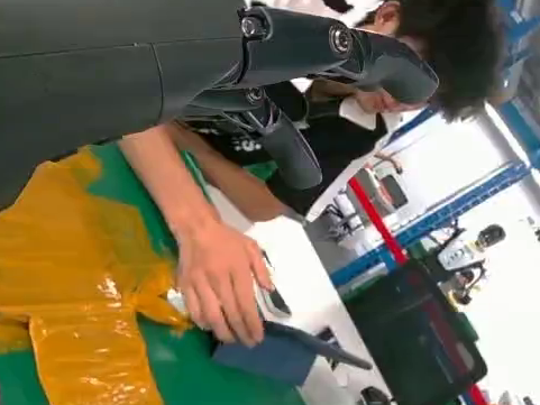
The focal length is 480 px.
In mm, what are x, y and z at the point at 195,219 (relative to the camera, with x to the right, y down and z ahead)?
(-80, 19, 536)

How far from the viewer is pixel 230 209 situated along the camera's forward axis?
82.3cm

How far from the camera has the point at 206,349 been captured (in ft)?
1.75

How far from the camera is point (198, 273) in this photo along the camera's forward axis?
0.51 meters

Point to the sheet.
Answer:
[79,283]

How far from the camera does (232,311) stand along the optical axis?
50.5 cm

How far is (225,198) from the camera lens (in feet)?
2.71

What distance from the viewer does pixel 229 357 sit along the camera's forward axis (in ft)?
1.78

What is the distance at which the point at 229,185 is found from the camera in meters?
0.81

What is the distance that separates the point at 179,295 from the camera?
1.715 ft
